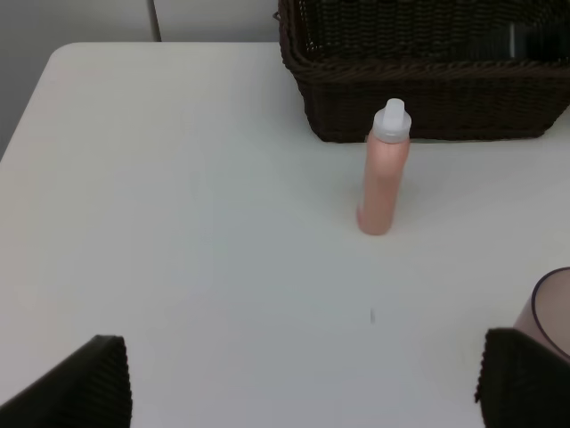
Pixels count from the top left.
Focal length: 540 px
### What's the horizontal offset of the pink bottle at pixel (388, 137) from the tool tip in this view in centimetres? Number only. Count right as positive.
7.0

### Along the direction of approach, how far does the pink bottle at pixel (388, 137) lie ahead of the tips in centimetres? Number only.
28.1

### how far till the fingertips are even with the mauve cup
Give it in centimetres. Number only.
17.4

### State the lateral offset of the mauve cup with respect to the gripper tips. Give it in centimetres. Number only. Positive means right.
15.0

